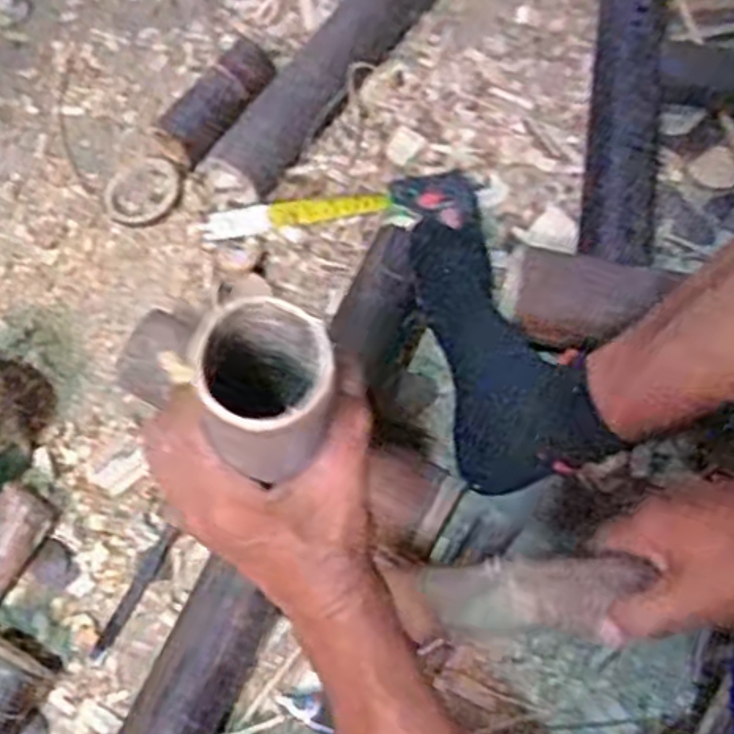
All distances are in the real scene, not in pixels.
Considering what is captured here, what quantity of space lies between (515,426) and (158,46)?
1.786 ft

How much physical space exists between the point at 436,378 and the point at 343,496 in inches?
15.51

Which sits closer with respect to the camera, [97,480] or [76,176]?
[97,480]

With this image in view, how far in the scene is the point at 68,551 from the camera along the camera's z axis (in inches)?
29.36

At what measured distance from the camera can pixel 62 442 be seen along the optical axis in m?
0.78

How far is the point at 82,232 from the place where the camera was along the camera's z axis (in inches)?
33.66

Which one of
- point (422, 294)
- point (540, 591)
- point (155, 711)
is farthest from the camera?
point (422, 294)

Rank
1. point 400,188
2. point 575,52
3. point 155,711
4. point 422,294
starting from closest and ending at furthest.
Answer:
point 155,711
point 422,294
point 400,188
point 575,52

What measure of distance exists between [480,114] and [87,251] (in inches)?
15.87

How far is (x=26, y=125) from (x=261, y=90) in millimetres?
240

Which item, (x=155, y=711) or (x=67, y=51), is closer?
(x=155, y=711)

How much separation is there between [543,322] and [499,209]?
15.4cm

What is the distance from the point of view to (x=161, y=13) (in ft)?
3.17

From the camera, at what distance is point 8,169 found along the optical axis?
34.56 inches

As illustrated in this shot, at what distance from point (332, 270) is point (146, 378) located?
0.20 m

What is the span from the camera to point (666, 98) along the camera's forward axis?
2.946ft

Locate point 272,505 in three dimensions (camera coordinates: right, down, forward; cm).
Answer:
(-4.5, 6.6, 43.0)

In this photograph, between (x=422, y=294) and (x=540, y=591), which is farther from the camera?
(x=422, y=294)

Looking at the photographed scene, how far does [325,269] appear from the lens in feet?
2.82

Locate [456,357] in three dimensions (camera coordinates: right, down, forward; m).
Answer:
(0.071, -0.007, 0.748)

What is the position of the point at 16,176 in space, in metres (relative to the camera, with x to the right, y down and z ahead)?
(-0.343, -0.187, 0.876)

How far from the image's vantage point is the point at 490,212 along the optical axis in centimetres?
88.4

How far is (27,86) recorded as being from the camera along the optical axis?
3.018 feet
